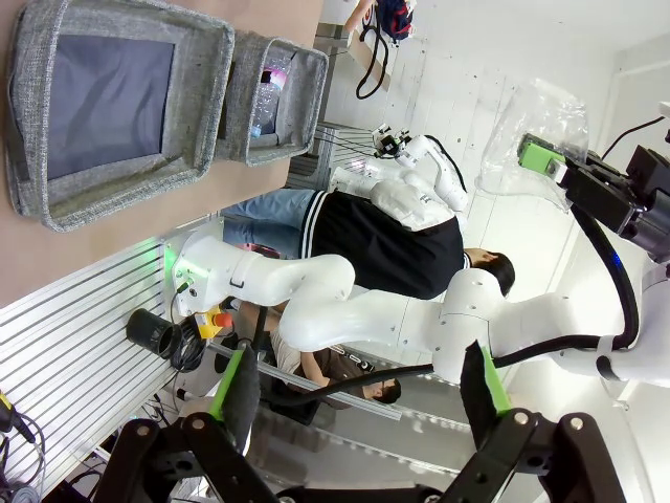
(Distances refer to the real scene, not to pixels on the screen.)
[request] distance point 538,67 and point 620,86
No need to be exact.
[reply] Roughly 0.87 metres.
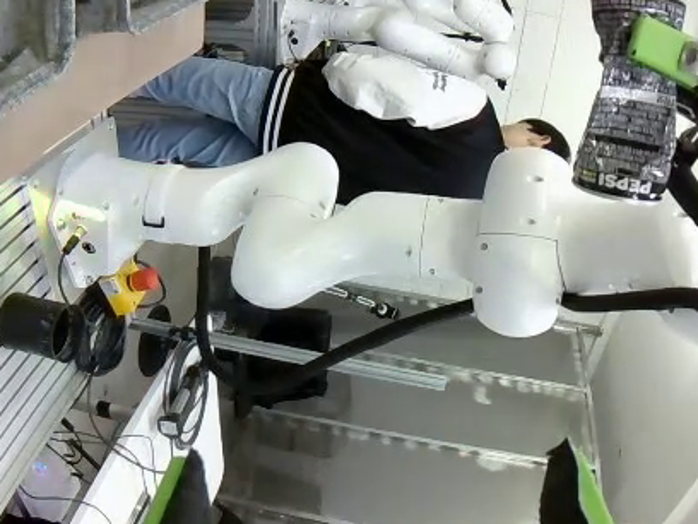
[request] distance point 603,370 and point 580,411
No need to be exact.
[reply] Roughly 0.40 metres.
